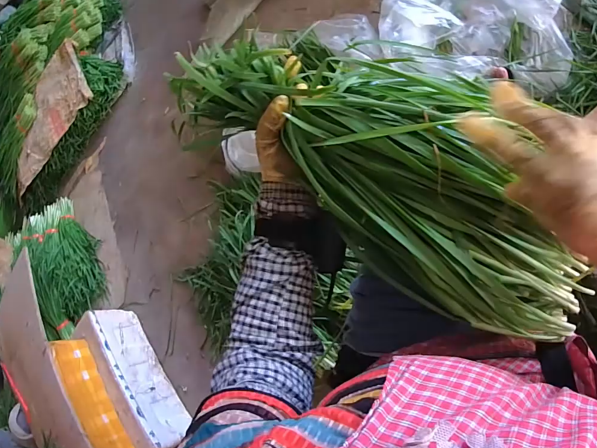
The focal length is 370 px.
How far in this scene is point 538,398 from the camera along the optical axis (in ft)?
0.70

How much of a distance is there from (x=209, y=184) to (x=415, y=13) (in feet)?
2.53

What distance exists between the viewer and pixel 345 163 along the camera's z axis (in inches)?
13.46

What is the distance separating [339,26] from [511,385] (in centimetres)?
93.7

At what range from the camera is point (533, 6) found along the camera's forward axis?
65.8cm

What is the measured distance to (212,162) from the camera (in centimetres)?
115.7

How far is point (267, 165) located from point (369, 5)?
0.86 meters

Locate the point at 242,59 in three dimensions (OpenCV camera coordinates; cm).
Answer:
(-7.0, -17.4, 37.3)

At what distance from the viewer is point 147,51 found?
1500mm

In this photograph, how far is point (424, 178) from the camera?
1.033 ft

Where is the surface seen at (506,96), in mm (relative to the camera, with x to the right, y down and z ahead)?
(160, -103, 246)

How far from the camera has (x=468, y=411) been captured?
0.20 m

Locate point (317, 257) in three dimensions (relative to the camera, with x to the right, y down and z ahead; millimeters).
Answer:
(22, 38, 417)

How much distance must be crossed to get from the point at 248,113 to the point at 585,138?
32.9cm

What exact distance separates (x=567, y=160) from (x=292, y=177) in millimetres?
277

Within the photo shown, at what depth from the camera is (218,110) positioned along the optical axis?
1.419 feet

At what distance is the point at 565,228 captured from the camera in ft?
0.70
